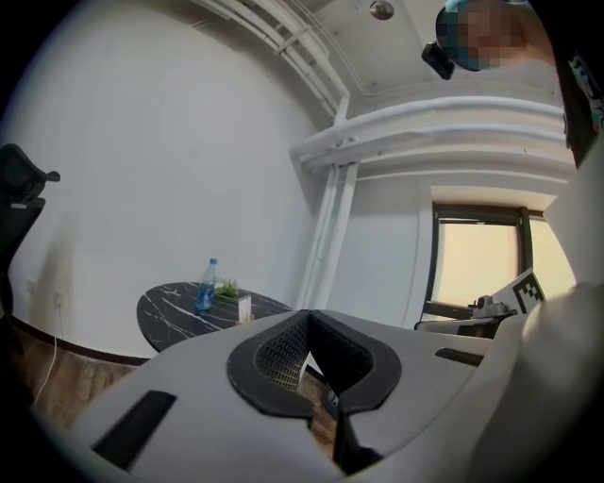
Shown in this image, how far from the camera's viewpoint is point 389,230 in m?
0.994

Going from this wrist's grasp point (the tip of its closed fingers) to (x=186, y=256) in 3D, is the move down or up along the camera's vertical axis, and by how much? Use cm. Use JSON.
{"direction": "down", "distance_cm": 3.8}

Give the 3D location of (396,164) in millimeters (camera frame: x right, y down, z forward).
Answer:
(819, -680, 1047)

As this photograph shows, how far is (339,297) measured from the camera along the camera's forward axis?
1092 mm

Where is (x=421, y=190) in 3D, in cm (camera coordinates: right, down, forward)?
(90.2, -39.5, 88.5)

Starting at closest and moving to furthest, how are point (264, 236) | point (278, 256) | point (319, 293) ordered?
point (319, 293)
point (264, 236)
point (278, 256)

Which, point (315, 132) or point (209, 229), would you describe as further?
point (315, 132)

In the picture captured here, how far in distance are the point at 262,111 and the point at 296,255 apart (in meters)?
1.378

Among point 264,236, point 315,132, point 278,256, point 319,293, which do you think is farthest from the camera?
point 315,132

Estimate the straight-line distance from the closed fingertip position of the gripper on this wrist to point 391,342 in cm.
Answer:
6.5

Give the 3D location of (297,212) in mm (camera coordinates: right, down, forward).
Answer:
(-65, -282, 1394)

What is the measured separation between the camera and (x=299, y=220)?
141.9 centimetres

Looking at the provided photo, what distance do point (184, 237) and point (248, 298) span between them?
1.974 feet

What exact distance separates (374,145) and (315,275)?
42.75 inches

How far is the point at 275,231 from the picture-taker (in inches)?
47.72

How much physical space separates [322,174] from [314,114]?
0.838 m

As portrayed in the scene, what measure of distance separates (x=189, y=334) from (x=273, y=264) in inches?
35.28

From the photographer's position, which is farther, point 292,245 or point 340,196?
point 292,245

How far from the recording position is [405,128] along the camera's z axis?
2.387 feet

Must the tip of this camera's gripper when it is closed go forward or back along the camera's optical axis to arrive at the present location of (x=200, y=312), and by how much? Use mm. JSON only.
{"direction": "forward", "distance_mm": 362}

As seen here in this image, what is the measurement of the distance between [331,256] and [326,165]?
90.4 centimetres

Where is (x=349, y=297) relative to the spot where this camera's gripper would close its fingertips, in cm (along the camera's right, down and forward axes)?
(34.5, 38.9, 93.3)

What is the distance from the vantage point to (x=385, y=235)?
100.8cm

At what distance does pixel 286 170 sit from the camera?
123.9 centimetres

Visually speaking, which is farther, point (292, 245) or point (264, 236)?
point (292, 245)

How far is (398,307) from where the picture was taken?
0.803 meters

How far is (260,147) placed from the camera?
1.011 meters
